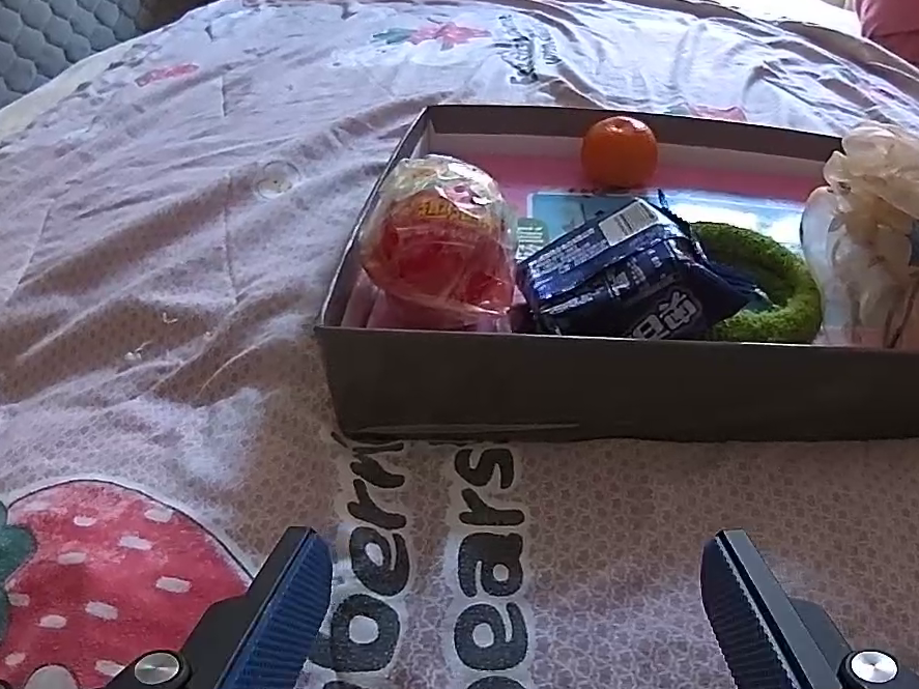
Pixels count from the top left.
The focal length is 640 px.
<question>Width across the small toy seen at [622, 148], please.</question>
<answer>0.040 m.</answer>
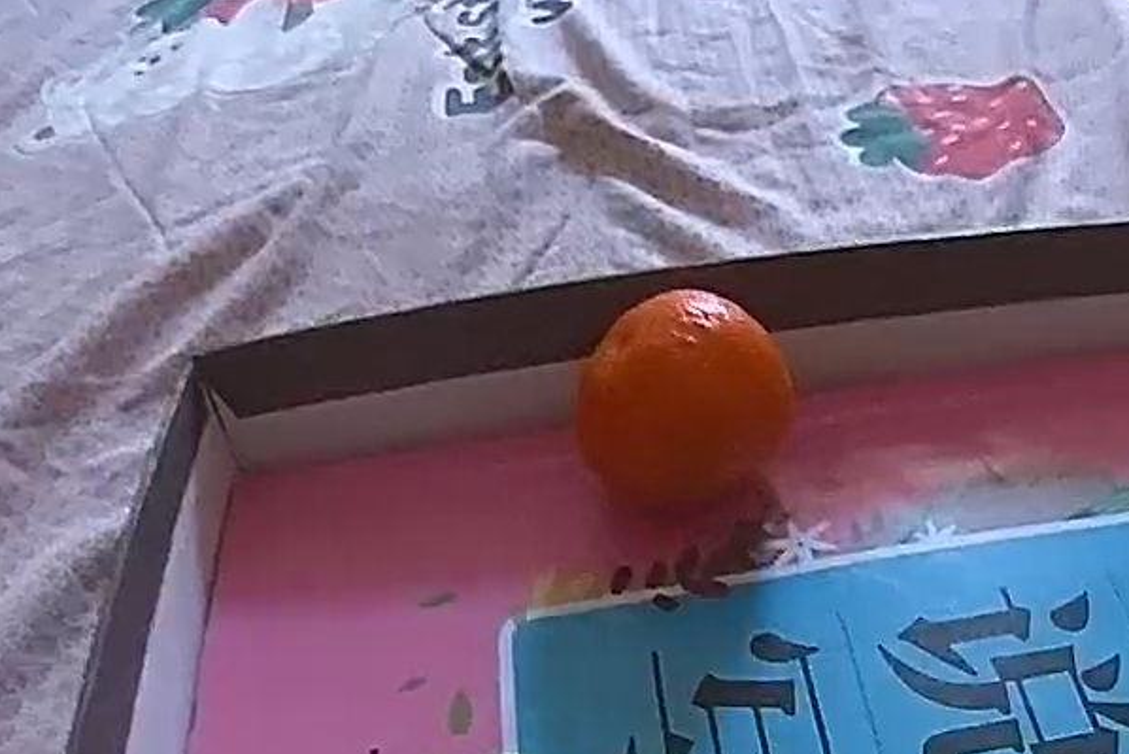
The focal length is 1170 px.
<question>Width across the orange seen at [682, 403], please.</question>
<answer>0.040 m.</answer>
